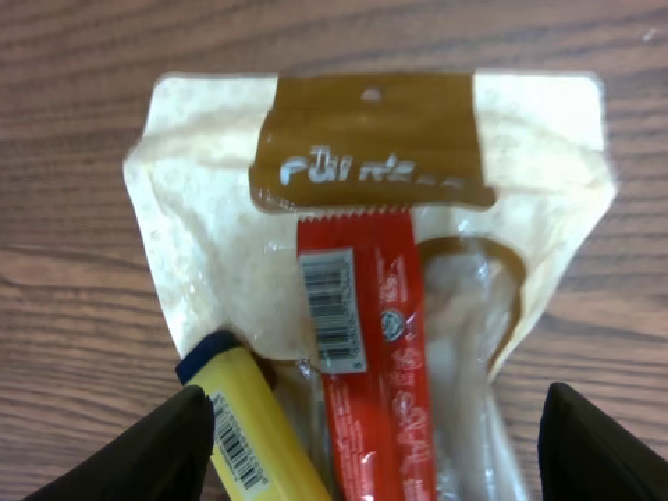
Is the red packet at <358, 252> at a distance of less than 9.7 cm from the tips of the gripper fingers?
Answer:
Yes
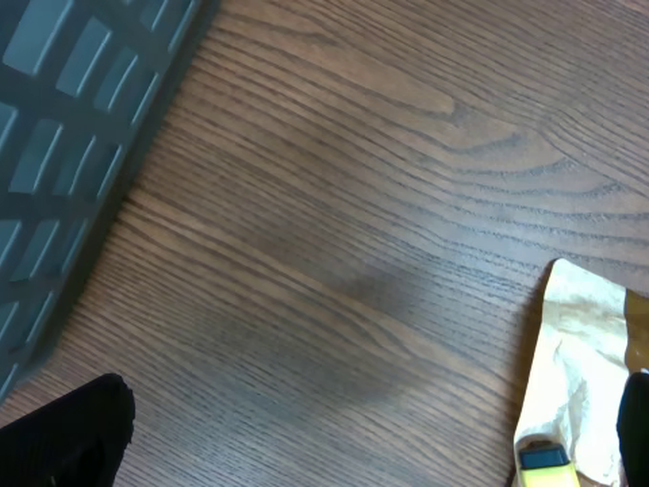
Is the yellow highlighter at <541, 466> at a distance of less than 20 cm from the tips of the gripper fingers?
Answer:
Yes
